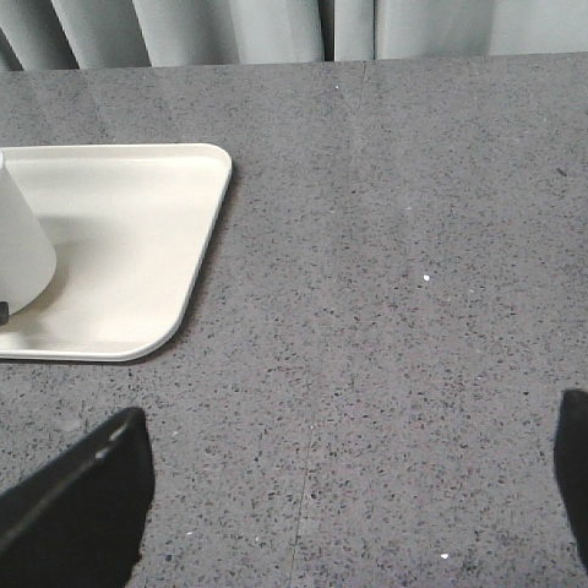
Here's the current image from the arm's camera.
Test item: indicate whether the white mug is located left or right of the gripper. Answer in a sentence.
It's left for the white mug.
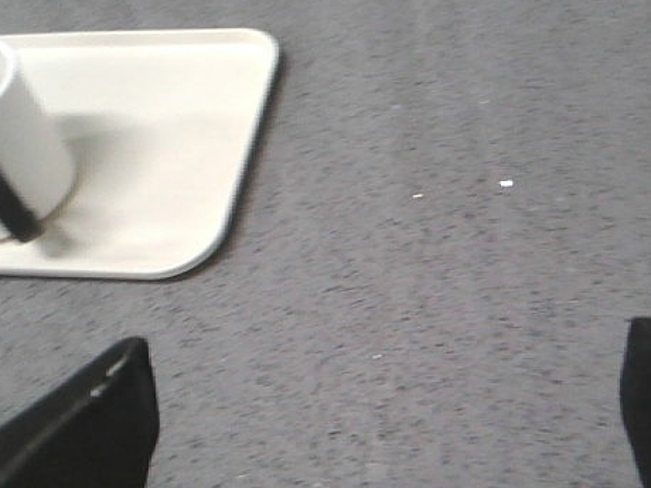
Test item: indicate whether the white mug is located left or right of the gripper. Answer in a sentence.
It's left for the white mug.
